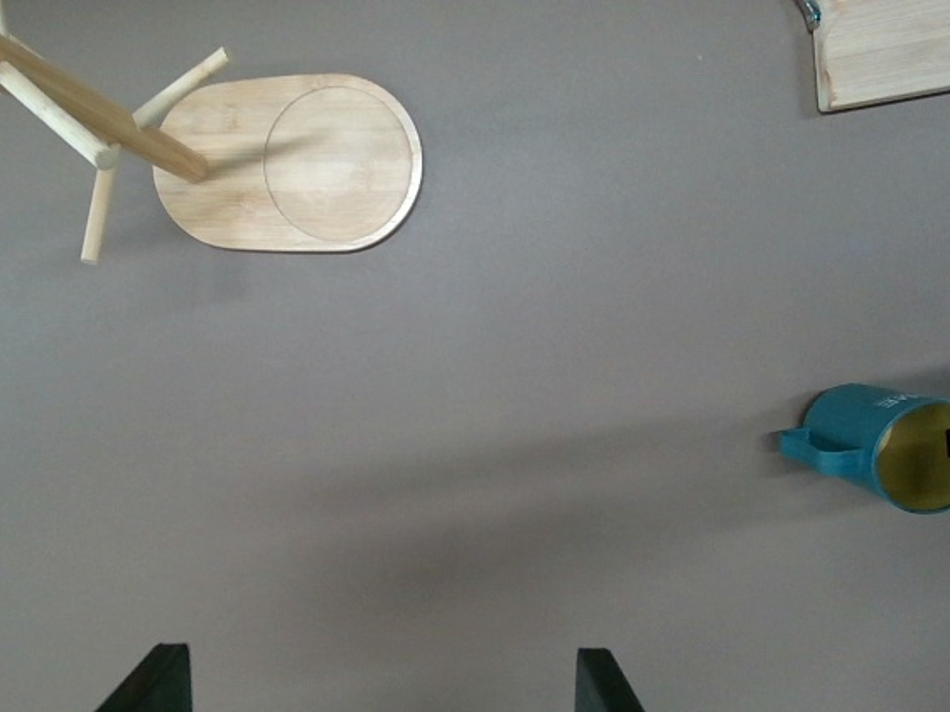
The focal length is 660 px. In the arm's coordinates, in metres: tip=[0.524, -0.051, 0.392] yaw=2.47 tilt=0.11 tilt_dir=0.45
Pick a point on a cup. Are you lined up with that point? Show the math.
Cup: at (885, 439)
Going straight down, the gripper lands at: (437, 397)
Error right in the picture: about 0.315 m
Error up in the picture: about -0.018 m
Picture right, in the arm's axes = (cos(yaw), sin(yaw)) = (cos(2.47), sin(2.47)) = (-0.783, 0.622)
Picture up, in the arm's axes = (-sin(yaw), cos(yaw)) = (-0.622, -0.783)
Move = error right * picture right + error up * picture up = 0.315 * (-0.783, 0.622) + (-0.018) * (-0.622, -0.783) = (-0.235, 0.210) m
Goal = tip + move = (0.524, -0.051) + (-0.235, 0.210) = (0.289, 0.159) m
Distance to move = sqrt((-0.235)^2 + 0.210^2) = 0.315 m
Lined up (within 0.02 m)? 0.315 >= 0.02, so no
